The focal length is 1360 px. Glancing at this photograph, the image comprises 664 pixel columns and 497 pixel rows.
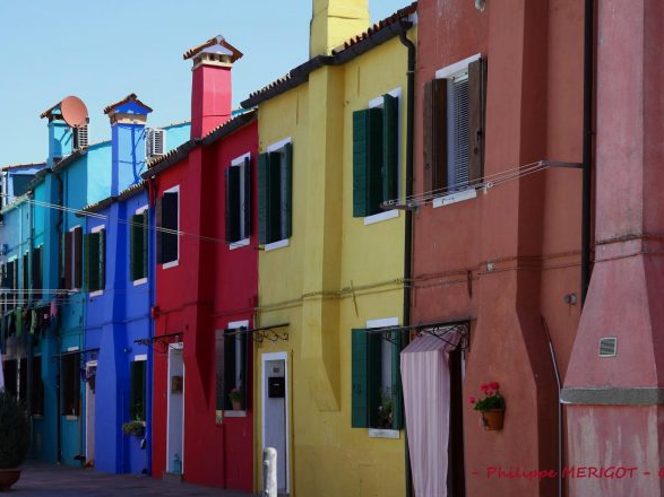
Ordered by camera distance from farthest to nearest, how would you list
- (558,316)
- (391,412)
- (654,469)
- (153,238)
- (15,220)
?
1. (15,220)
2. (153,238)
3. (391,412)
4. (558,316)
5. (654,469)

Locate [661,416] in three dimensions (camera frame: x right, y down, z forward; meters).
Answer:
(2.78, 1.42, 11.50)

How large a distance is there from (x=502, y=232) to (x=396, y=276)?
11.3 ft

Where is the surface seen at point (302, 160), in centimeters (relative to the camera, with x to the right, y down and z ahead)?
(-45, -134, 2070)

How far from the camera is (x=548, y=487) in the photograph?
13.6 metres

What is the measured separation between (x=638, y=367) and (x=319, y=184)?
8276 millimetres

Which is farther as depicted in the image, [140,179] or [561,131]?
[140,179]

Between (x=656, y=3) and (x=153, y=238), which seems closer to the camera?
(x=656, y=3)

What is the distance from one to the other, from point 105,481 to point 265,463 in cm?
1559

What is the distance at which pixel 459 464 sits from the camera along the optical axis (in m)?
16.2

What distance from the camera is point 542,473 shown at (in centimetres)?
1354

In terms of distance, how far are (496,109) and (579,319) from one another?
105 inches

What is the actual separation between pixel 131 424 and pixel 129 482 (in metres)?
2.31

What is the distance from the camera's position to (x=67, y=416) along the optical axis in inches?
1341

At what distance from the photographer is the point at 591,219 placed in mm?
13246

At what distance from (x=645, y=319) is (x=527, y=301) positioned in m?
2.47

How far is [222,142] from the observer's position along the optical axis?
970 inches

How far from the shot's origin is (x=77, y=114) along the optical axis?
36625 millimetres

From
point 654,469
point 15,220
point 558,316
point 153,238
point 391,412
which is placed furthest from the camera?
point 15,220

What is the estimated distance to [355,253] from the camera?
18.9m

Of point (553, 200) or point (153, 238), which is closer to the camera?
point (553, 200)

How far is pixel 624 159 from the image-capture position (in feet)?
40.4

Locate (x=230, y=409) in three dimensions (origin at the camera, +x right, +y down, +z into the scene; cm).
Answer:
(-175, 277, 2335)
